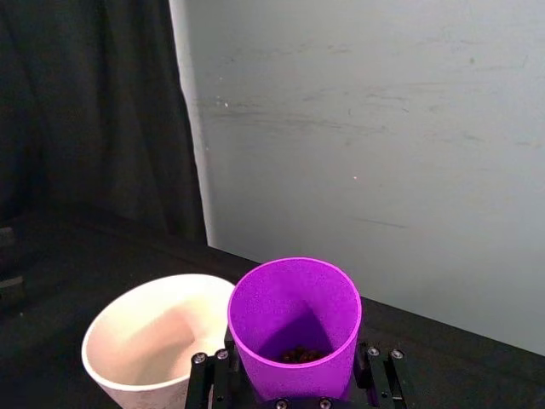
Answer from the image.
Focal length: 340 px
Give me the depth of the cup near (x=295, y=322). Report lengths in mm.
162 millimeters

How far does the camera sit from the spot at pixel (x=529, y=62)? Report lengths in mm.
466 millimeters

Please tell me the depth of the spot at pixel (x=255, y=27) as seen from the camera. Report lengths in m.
0.683 meters

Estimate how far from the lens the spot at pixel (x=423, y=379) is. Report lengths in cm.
29.8 centimeters

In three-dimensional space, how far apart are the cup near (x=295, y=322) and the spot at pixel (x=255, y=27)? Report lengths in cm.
67.0 centimeters

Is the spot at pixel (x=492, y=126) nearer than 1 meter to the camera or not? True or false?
true

